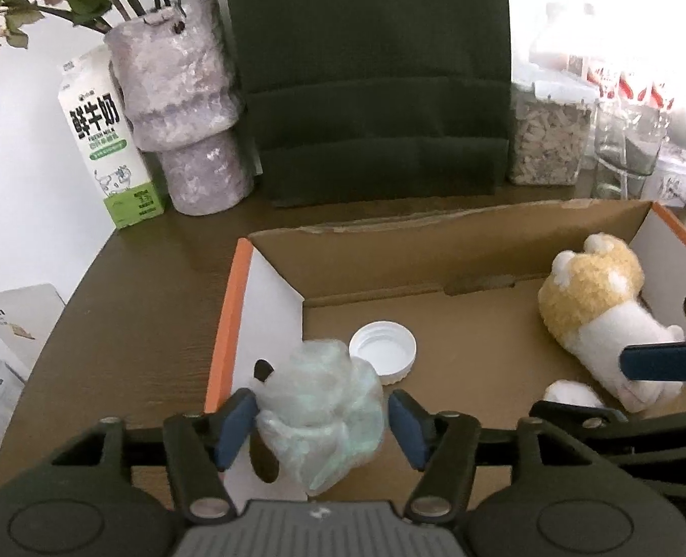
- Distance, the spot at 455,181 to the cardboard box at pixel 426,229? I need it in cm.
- Around 16.2 centimeters.
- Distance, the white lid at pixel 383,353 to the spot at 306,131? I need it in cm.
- Around 23.6 centimeters.
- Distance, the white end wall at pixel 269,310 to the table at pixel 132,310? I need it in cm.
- Around 17.4 centimeters.
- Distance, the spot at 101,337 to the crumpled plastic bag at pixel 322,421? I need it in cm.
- Around 26.4 centimeters.
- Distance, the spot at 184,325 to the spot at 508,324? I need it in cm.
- Around 25.0 centimeters.
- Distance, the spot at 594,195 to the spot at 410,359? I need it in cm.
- Around 32.7 centimeters.
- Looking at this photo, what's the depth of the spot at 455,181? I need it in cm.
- Around 37.7 centimeters.
